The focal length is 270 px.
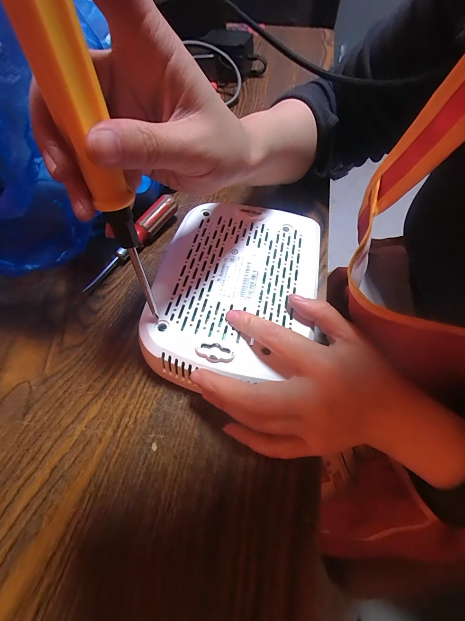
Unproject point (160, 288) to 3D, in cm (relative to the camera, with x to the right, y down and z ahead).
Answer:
(-5.6, -1.8, 20.8)

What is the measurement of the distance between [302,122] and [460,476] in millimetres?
283

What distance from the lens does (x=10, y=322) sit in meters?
0.242

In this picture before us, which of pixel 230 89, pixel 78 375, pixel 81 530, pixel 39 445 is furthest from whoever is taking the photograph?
pixel 230 89

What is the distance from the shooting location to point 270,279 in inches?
8.47

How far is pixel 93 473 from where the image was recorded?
18.0 centimetres

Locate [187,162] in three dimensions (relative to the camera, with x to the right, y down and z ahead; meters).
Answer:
(-0.022, -0.073, 0.129)

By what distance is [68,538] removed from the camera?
6.48 inches

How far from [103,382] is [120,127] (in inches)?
6.96

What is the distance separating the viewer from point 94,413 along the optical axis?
19.9cm

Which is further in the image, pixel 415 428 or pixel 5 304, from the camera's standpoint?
pixel 5 304

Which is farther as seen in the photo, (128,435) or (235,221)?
(235,221)

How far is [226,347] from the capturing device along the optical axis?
0.182 m

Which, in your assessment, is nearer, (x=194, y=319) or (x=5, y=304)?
(x=194, y=319)

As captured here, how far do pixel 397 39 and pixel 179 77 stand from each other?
0.191m

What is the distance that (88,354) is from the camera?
22.3 cm

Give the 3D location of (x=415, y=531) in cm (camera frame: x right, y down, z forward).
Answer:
(19.7, 23.6, 29.3)

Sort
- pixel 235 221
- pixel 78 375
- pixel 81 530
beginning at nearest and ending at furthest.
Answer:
1. pixel 81 530
2. pixel 78 375
3. pixel 235 221

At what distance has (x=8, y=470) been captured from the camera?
0.182m

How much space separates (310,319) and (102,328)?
0.578 ft

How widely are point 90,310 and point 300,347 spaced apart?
0.628ft

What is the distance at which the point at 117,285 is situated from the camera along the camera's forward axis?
257mm

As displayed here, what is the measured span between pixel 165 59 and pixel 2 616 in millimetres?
292
